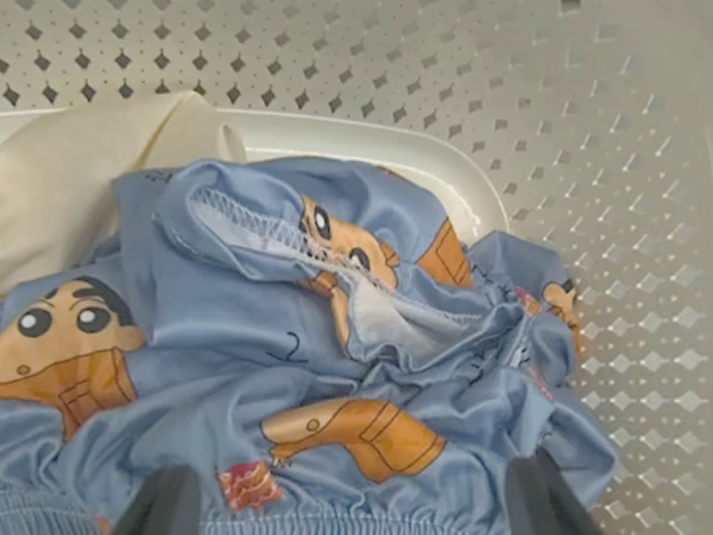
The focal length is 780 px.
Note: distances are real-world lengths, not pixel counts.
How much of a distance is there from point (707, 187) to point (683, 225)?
0.01 meters

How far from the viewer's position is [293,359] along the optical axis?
0.564 ft

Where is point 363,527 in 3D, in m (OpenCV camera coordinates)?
(0.002, 0.057, 0.166)

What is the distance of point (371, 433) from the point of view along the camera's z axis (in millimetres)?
168

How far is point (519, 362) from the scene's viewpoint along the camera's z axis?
0.19 m

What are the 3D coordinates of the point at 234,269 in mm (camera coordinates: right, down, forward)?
(-27, 1, 175)

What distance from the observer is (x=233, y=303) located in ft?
0.56

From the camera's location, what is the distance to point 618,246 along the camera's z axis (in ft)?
0.76

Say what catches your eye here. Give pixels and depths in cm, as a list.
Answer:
- blue clothes (280, 395): 16.7 cm

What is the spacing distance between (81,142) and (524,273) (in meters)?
0.14

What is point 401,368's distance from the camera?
0.18 metres

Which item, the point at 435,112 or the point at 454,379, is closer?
the point at 454,379

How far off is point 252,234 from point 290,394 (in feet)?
0.12

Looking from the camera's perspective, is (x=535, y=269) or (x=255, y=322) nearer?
(x=255, y=322)

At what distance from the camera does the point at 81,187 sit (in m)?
0.21

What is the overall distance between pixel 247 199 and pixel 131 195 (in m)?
0.03

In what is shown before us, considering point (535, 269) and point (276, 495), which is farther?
point (535, 269)

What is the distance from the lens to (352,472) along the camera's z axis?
0.17 metres
